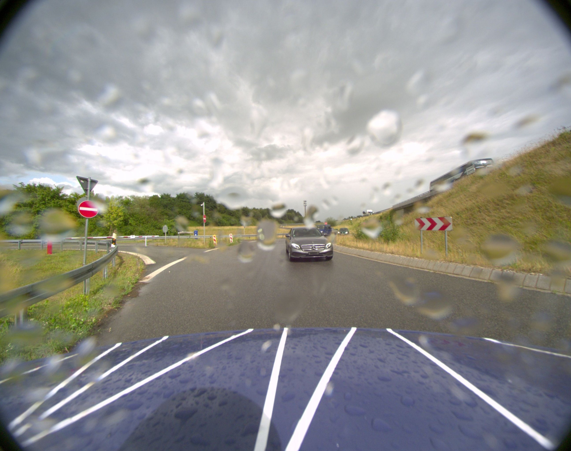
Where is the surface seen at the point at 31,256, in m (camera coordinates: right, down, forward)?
(-15.49, 1.72, 12.15)

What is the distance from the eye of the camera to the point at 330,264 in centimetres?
820

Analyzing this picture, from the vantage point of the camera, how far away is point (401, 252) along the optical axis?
888cm

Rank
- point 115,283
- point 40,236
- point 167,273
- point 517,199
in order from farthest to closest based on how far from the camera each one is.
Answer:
point 40,236 > point 517,199 > point 167,273 > point 115,283

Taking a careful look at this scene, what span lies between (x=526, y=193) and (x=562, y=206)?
1.85m

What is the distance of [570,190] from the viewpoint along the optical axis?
820 centimetres

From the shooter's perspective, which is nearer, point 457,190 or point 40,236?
point 457,190

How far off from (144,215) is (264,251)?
110ft

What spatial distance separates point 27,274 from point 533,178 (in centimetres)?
2274

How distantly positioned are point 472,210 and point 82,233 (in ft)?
147

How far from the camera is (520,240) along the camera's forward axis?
7523 millimetres

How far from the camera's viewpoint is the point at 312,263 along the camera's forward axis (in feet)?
27.4

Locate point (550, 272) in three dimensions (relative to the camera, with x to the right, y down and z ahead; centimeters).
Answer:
(665, 111, 506)

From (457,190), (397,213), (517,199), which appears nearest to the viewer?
(517,199)

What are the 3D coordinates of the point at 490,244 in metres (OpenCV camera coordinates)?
(8.18, 0.68, 8.02)

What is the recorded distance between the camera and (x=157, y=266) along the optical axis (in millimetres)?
8511

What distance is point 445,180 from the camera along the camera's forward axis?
112ft

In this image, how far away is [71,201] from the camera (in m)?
32.2

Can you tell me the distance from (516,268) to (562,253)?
2.79 meters

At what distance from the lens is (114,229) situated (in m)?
32.4

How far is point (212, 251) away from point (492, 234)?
1534cm

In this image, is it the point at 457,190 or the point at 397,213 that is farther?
the point at 397,213

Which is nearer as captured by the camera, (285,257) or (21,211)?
(285,257)
